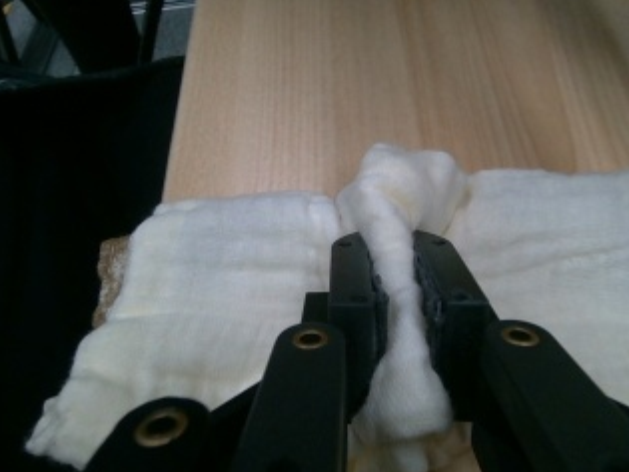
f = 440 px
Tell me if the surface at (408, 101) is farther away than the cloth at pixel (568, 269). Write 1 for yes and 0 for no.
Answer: 1
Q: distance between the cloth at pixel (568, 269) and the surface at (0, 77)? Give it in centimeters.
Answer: 26.0
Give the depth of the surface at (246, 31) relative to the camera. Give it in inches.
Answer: 6.6
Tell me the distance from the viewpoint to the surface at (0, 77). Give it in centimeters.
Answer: 22.3
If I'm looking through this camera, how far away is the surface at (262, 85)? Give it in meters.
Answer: 0.154
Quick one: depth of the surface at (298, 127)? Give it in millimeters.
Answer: 143
